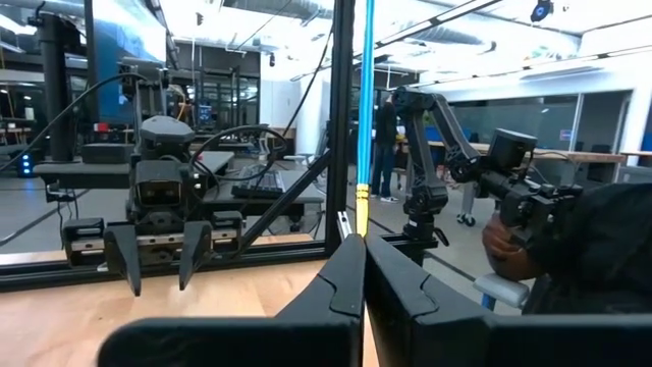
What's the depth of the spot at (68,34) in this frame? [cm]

Approximately 90.0cm.

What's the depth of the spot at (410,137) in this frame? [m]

Approximately 0.836m.

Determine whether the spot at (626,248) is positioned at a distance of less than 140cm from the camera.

Yes.

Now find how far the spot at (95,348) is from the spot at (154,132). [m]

Approximately 0.279m.

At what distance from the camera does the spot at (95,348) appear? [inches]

Approximately 16.0in.

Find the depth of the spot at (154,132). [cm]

Approximately 39.8cm.

